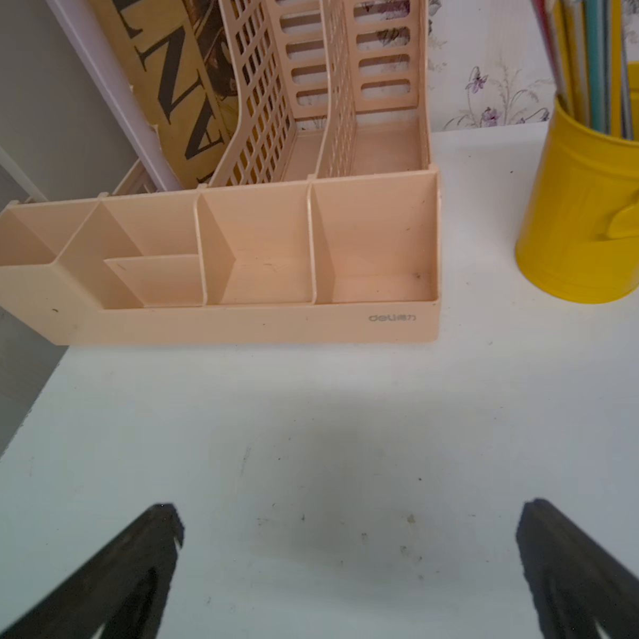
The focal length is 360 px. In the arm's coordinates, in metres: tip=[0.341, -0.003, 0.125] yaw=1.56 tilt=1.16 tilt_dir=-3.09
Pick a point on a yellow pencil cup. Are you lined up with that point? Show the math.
Yellow pencil cup: pixel (614, 189)
Spot straight below the gripper: (383, 573)
Offset right in the image ~ 0.144 m
Offset up in the image ~ 0.154 m
Image right, in the arm's axes = (cos(yaw), sin(yaw)) = (cos(1.56), sin(1.56)) = (0.011, 1.000)
Image up, in the arm's axes = (-sin(yaw), cos(yaw)) = (-1.000, 0.011)
Move = offset right * image right + offset up * image up = 0.144 * (0.011, 1.000) + 0.154 * (-1.000, 0.011) = (-0.152, 0.146) m
Goal = tip + move = (0.341, -0.003) + (-0.152, 0.146) = (0.189, 0.143) m
Distance to move = sqrt((-0.152)**2 + 0.146**2) = 0.211 m
Lined up (within 0.02 m)? 0.211 >= 0.02, so no
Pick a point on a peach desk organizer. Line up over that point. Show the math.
Peach desk organizer: pixel (294, 251)
Spot straight below the gripper: (383, 573)
Offset right in the image ~ -0.054 m
Offset up in the image ~ 0.190 m
Image right, in the arm's axes = (cos(yaw), sin(yaw)) = (cos(1.56), sin(1.56)) = (0.011, 1.000)
Image up, in the arm's axes = (-sin(yaw), cos(yaw)) = (-1.000, 0.011)
Move = offset right * image right + offset up * image up = -0.054 * (0.011, 1.000) + 0.190 * (-1.000, 0.011) = (-0.191, -0.052) m
Goal = tip + move = (0.341, -0.003) + (-0.191, -0.052) = (0.150, -0.055) m
Distance to move = sqrt((-0.191)**2 + (-0.052)**2) = 0.198 m
Already lined up (within 0.02 m)? 0.198 >= 0.02, so no
